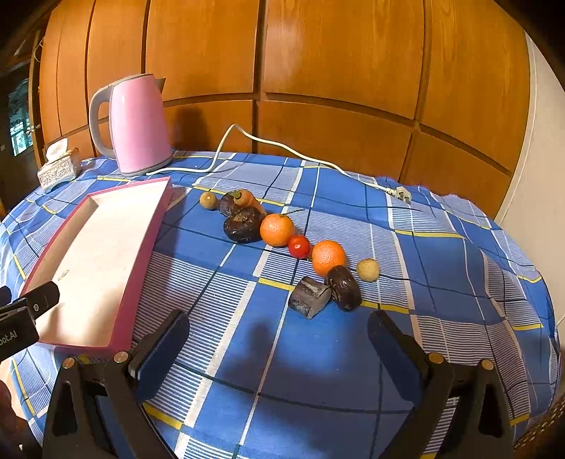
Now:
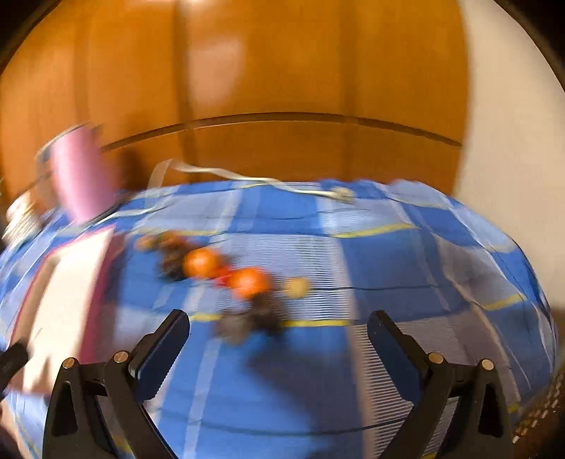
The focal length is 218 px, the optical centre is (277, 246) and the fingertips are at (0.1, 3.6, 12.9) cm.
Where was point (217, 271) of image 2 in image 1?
[288, 240]
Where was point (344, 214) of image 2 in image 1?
[402, 212]
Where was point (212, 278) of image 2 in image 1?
[280, 247]
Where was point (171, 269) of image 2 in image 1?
[237, 230]
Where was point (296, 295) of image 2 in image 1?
[367, 277]
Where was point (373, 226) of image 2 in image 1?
[428, 229]
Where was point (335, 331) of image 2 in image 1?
[398, 316]
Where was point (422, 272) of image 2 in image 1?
[469, 282]
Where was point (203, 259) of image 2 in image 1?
[279, 226]
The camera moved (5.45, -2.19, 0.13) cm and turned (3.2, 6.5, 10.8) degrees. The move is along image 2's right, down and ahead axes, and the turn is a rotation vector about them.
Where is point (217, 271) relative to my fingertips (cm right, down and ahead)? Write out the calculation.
Same point in image 1: (288, 240)
Lens distortion: small
Corrected for the turn = (288, 240) rotated by (-3.2, -6.5, -10.8) degrees = (263, 252)
Disparity in x = 263 - 217 = 46 px
Pixels from centre = 263 - 277 = -14 px
Depth = (focal length · move right - pixels from centre · move ahead) / disparity = (218 · 5.45 - (-14) · 0.13) / 46 = (1188.1 - (-1.82)) / 46 = 1189.92 / 46 = 25.9 cm
Right of the camera ≈ -7.4 cm
Down from the camera ≈ 3.0 cm
Offset = (right, down, depth) - fingertips = (-7.4, 3.0, 25.9) - (0.1, 3.6, 12.9) = (-7.5, -0.6, 13.0) cm
Between the fingers? no
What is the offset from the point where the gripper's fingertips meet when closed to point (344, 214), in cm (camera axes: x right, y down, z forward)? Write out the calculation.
Same point in image 1: (402, 212)
Lens distortion: too large to triangulate
Estimated depth ≈ 33.8 cm
Right of the camera ≈ 10.8 cm
Down from the camera ≈ -5.1 cm
Offset = (right, down, depth) - fingertips = (10.8, -5.1, 33.8) - (0.1, 3.6, 12.9) = (10.7, -8.7, 20.9) cm
Between the fingers? no
